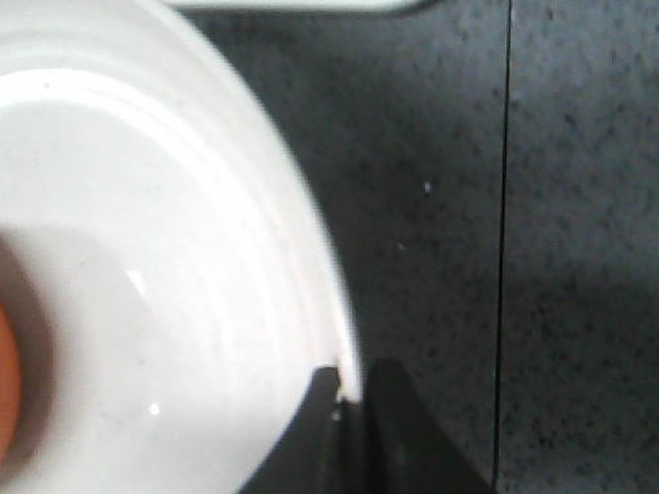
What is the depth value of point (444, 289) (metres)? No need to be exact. 0.21 metres
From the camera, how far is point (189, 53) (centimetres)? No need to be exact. 13 centimetres
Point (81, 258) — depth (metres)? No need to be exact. 0.16 metres
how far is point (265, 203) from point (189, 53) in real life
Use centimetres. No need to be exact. 3 centimetres
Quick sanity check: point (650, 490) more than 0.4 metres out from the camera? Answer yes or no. no
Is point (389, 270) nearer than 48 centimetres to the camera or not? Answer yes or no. yes
